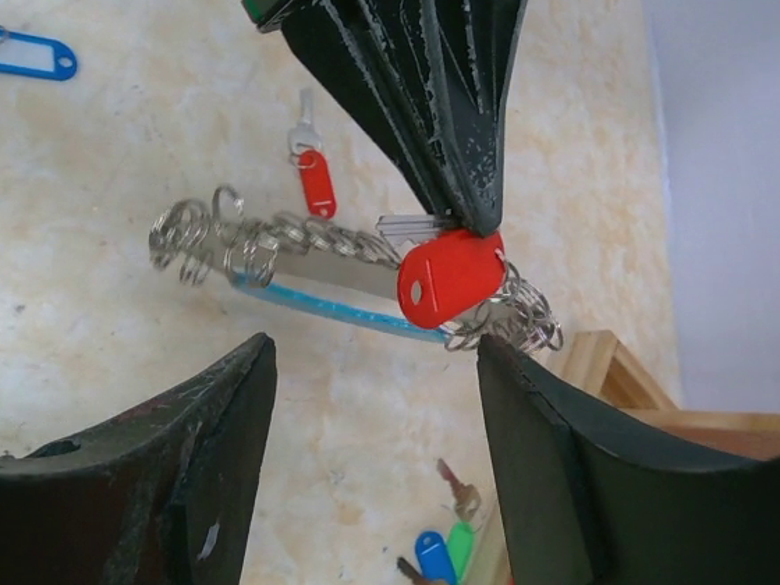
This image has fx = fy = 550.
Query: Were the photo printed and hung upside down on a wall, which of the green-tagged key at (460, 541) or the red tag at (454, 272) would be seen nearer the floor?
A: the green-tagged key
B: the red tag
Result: B
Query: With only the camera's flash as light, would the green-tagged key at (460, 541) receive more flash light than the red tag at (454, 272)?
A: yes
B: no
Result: B
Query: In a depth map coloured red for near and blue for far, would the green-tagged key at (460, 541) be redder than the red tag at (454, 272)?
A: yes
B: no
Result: B
